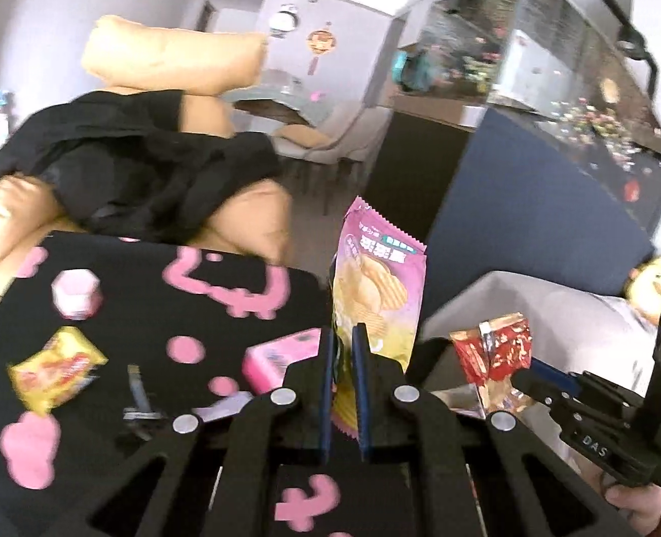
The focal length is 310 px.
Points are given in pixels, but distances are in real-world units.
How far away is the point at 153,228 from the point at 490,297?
0.645 meters

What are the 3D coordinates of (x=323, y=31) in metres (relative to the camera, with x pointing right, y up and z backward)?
(-0.127, 3.237, -3.350)

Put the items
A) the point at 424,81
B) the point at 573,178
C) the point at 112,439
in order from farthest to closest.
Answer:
1. the point at 424,81
2. the point at 573,178
3. the point at 112,439

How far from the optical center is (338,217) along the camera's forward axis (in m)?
2.525

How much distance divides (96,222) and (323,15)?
4.352 m

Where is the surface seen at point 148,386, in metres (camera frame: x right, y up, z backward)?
(-0.201, -0.131, -0.283)

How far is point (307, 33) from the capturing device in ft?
10.984

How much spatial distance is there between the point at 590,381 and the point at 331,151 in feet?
7.011

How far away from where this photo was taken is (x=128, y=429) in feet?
0.755

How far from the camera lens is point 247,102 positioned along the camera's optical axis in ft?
7.332

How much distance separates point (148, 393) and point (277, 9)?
4.613 meters

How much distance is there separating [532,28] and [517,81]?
127 millimetres

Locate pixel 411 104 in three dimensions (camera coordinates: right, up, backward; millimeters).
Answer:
(197, 403, -671)

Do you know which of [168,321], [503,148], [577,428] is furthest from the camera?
[503,148]

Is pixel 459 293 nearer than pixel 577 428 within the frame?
No

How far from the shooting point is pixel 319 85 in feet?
12.396

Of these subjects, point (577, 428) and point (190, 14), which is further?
point (190, 14)

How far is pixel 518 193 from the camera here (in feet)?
1.586

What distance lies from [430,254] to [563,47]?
54.4 cm

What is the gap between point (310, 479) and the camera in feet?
0.875

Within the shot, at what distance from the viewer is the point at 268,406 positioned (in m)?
0.074

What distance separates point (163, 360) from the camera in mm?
321
